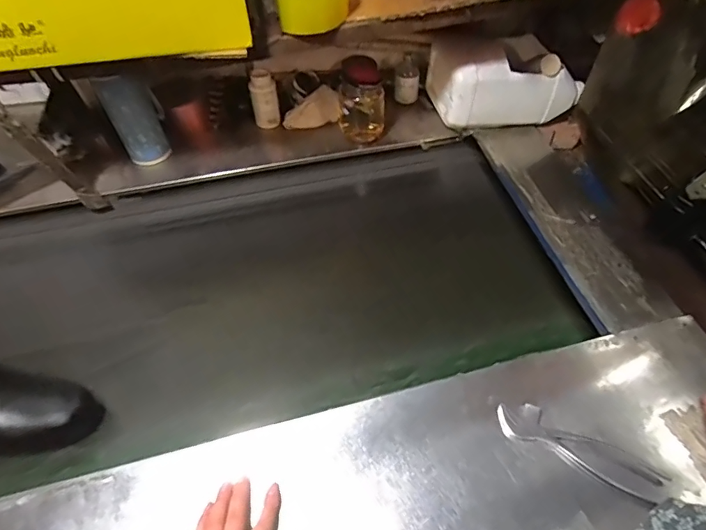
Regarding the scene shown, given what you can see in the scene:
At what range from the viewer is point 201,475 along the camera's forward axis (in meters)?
0.541

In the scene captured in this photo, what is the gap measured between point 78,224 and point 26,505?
46.5 centimetres

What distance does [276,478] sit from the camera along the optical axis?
1.771 ft

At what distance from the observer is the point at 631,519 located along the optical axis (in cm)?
47.9

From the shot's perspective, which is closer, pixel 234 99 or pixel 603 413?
pixel 603 413

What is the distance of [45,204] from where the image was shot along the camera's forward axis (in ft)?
2.787

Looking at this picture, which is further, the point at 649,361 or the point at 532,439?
the point at 649,361

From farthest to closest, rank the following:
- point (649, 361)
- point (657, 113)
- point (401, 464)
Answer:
point (657, 113) > point (649, 361) > point (401, 464)

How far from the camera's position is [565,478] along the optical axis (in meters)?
0.514

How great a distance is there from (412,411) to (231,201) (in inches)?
20.38

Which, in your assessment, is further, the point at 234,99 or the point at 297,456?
the point at 234,99

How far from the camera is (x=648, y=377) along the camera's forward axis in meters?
0.591

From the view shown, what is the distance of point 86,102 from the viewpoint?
2.864 feet

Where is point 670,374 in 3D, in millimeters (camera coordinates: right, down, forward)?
(439, 151, 598)

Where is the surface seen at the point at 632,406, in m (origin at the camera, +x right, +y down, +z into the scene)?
(0.363, 0.183, 0.564)

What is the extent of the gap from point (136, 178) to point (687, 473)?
0.943 metres

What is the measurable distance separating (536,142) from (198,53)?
2.039ft

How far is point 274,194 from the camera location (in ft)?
2.851

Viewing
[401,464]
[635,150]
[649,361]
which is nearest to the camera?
[401,464]

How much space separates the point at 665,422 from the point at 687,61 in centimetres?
54.9

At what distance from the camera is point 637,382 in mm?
586

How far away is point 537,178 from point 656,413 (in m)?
0.439

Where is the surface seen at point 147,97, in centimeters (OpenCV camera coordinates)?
(-35.2, -29.0, 82.3)
